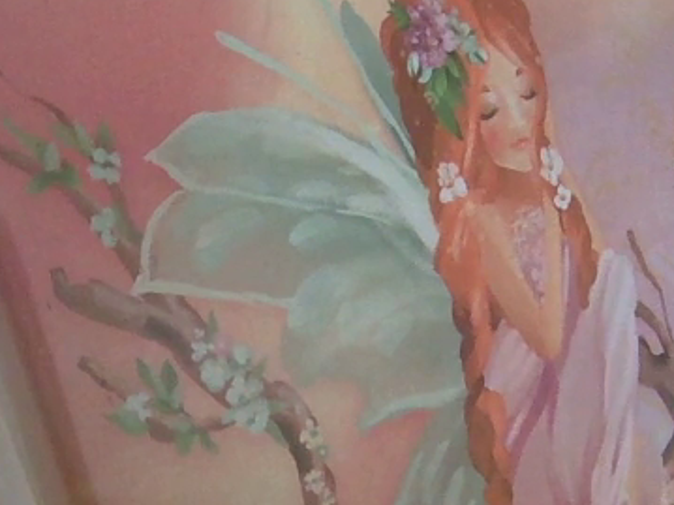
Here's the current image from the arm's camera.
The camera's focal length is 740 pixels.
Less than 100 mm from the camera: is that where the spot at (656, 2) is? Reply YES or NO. NO
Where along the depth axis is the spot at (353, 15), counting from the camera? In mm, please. 101 mm
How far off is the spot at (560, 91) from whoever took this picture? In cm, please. 12.5 cm
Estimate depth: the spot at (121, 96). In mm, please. 81 mm
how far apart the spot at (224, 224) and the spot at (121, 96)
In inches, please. 0.7 in
